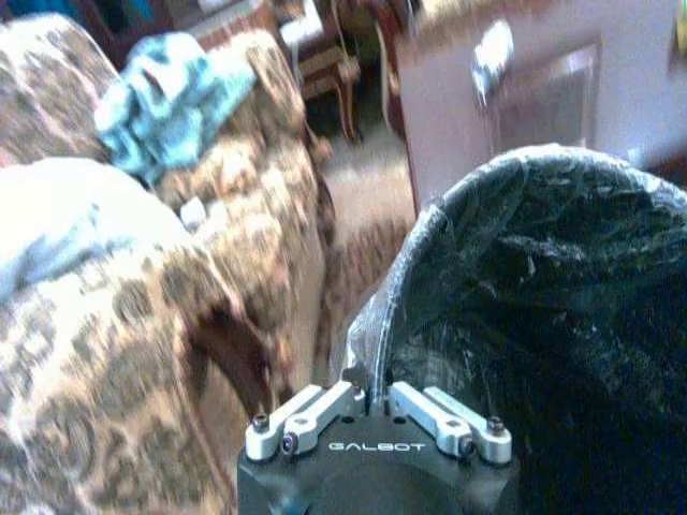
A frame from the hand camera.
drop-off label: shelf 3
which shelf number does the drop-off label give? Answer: shelf 3
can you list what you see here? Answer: there's a patterned sofa, a teal cloth, something white and soft, a bin with a dark plastic liner, some wooden furniture legs and the gripper.
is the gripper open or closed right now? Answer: it looks mostly closed, with just a narrow gap between the fingers.
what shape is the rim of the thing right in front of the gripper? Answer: it's rounded, like a big curve.
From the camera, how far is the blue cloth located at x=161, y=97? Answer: around 104.1 cm
